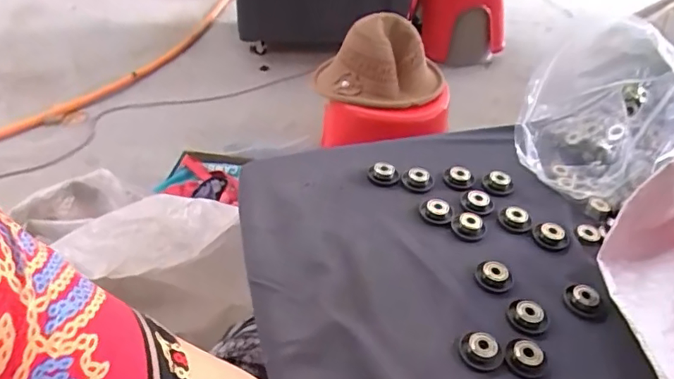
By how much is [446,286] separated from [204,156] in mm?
830

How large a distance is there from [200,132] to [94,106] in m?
0.353

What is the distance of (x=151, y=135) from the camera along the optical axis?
1395mm

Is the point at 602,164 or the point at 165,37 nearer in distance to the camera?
the point at 602,164

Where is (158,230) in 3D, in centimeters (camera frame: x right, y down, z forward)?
(-22.3, 5.1, 66.6)

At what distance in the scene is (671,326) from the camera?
384mm

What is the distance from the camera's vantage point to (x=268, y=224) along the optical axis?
510 millimetres

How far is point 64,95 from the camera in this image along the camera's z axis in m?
1.568

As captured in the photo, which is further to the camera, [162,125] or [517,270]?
[162,125]

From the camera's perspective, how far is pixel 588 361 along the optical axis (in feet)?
1.369

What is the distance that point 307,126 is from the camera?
1392 mm

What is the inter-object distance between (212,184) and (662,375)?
876 mm

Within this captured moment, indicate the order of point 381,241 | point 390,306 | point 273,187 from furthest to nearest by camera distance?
point 273,187
point 381,241
point 390,306

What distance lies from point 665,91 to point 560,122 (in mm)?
175

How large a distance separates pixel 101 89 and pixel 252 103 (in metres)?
0.437

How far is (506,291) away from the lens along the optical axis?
1.524ft

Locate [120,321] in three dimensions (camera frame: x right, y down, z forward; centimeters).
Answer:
(-10.5, 6.4, 25.8)

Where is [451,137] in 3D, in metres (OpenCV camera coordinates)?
(0.138, -0.063, 0.644)

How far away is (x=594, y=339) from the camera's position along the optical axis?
1.425 feet

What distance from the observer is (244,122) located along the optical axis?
4.695ft

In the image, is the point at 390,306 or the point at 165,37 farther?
the point at 165,37

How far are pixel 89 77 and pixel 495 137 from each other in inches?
52.31

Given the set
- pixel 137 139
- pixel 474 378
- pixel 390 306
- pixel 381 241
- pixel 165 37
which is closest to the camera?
pixel 474 378
